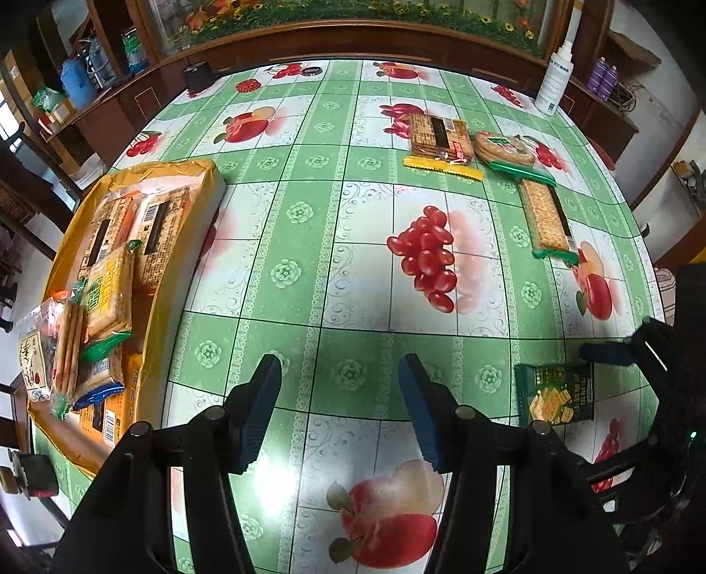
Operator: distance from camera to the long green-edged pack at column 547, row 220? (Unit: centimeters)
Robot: 19.2
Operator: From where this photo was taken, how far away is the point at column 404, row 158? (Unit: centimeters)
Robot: 23.8
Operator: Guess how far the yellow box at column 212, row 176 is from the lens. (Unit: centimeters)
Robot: 20.7
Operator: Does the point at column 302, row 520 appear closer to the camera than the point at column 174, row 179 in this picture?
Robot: yes
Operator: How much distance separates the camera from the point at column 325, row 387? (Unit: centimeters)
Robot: 16.7
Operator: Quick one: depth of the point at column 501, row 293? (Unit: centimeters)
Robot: 18.6
